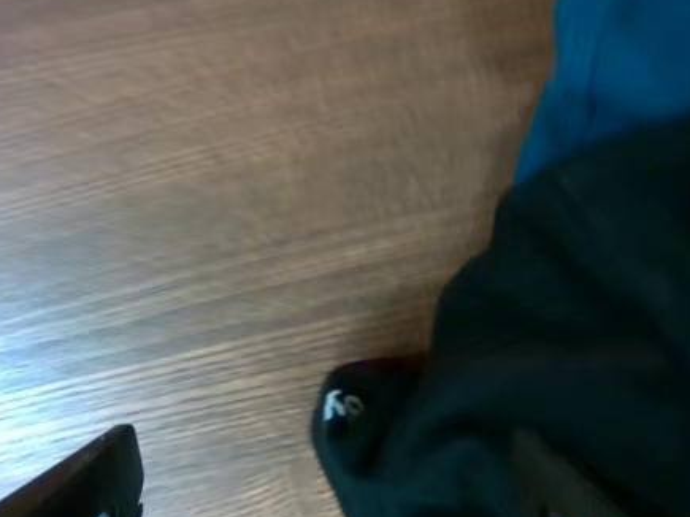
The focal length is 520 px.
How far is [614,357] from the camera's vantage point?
0.518 feet

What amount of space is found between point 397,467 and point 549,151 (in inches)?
4.33

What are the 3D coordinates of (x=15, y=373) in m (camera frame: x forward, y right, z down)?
(0.171, -0.111, 0.039)

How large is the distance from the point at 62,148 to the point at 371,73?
111 mm

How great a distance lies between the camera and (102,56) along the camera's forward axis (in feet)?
0.593

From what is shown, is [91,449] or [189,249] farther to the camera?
[189,249]

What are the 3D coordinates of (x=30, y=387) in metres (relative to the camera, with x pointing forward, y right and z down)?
(0.170, -0.106, 0.044)

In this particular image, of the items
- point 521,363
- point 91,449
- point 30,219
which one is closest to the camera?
point 91,449

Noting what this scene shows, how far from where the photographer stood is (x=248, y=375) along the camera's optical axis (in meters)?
0.171

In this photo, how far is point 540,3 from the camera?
0.183 meters

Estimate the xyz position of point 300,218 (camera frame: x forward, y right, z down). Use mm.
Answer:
(176, -15, -14)

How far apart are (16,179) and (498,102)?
0.170m

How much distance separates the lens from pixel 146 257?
174 mm

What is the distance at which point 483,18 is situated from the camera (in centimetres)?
18.2

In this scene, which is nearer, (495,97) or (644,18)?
(644,18)

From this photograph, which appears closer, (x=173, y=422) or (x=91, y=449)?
(x=91, y=449)

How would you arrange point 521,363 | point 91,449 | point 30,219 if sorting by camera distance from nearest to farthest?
point 91,449 < point 521,363 < point 30,219

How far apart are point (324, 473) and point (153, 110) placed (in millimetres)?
137

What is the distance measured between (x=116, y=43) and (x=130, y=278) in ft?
0.275

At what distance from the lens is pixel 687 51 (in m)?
0.158

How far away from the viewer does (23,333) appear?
0.564ft

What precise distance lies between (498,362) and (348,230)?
6.4cm

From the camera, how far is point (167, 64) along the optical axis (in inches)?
7.11
